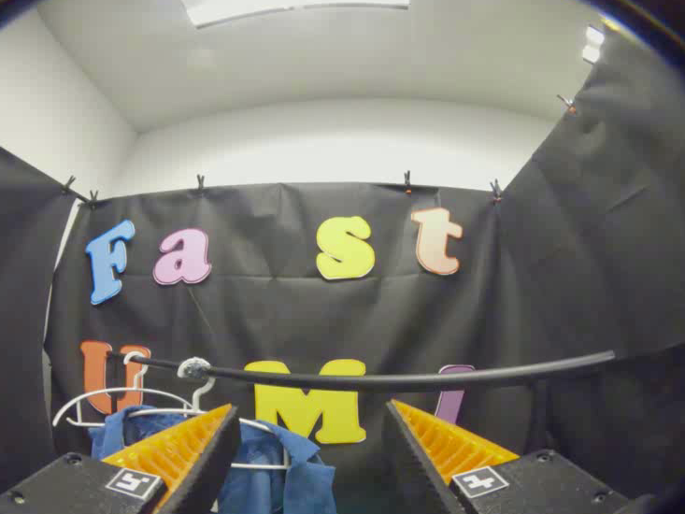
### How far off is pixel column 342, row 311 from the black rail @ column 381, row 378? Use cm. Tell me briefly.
Around 62.7 cm, point to point.

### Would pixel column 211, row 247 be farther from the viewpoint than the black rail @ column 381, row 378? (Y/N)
Y

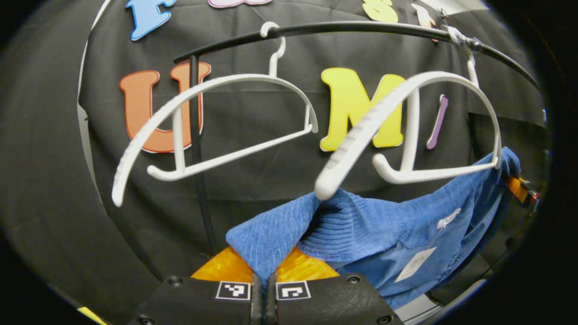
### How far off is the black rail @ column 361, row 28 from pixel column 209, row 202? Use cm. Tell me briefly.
Around 62.0 cm, point to point.

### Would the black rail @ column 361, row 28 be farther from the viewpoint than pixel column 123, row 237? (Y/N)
N

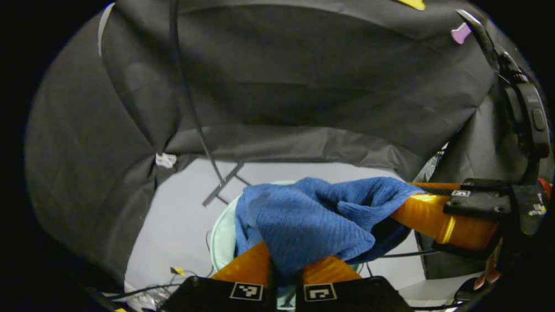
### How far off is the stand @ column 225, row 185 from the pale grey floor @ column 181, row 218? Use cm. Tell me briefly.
Around 28.5 cm, point to point.

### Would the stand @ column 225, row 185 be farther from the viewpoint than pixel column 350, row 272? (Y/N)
Y

